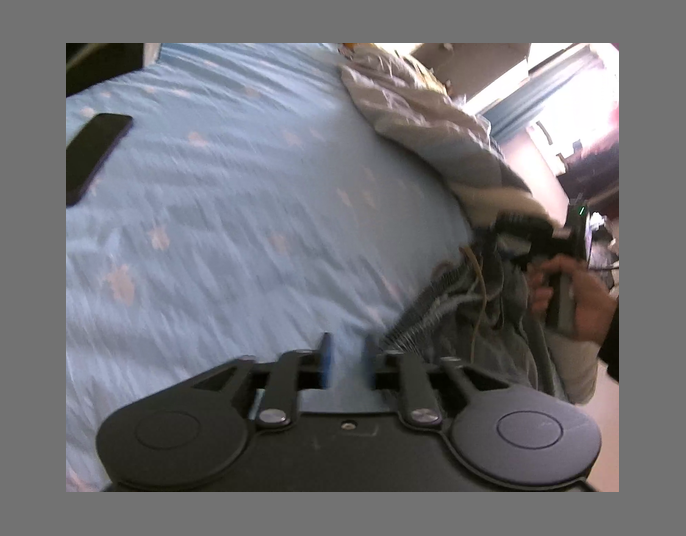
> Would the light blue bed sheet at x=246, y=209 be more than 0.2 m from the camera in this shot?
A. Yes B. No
A. Yes
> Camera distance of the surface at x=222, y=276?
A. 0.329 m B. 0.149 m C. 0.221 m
C. 0.221 m
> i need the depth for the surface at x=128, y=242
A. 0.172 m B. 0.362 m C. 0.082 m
A. 0.172 m
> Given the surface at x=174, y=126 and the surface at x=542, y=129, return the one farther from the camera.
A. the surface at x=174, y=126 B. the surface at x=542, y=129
B. the surface at x=542, y=129
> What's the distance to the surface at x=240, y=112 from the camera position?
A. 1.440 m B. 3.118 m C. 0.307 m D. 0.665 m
C. 0.307 m
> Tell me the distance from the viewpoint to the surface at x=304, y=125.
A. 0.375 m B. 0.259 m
A. 0.375 m
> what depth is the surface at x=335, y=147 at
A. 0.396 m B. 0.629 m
A. 0.396 m
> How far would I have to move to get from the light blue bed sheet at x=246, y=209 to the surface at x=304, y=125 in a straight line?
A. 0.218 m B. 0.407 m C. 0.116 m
A. 0.218 m
